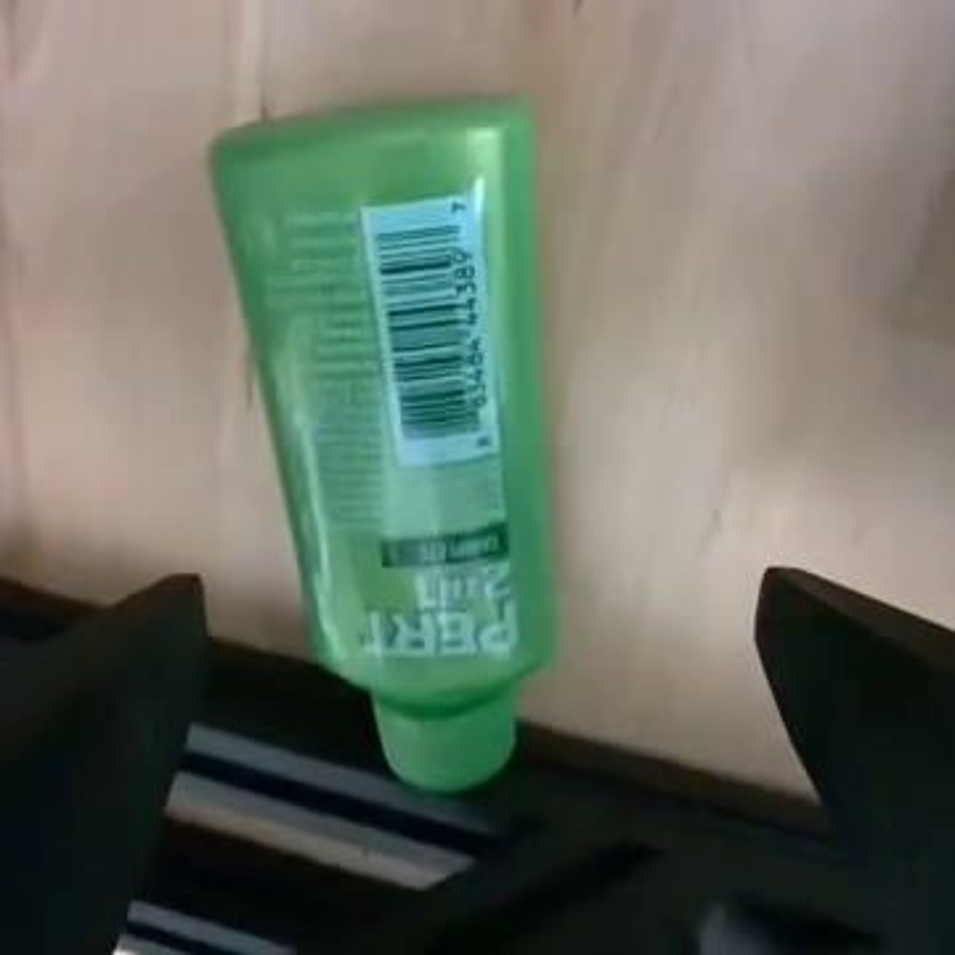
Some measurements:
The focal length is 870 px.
[request] Is the bright green bottle at pixel [383, 399] more than 8 cm in width? (Y/N)
[reply] N
[request] Give me the range from the camera to the bright green bottle at pixel [383, 399]. I need it in cm. Number only.
[reply] 10.3
